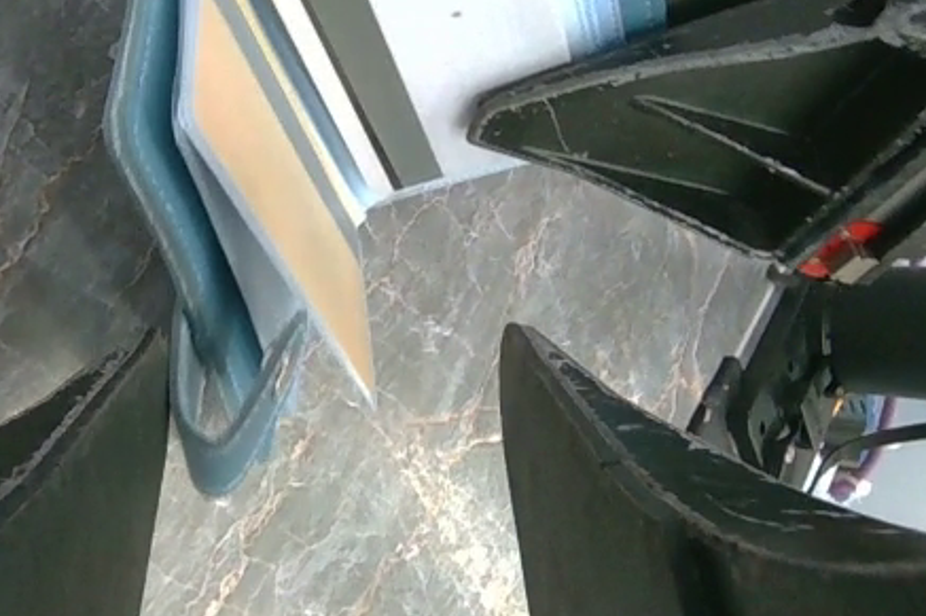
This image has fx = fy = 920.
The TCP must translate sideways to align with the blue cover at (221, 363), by 18 millimetres to the left.
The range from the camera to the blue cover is 151 millimetres.
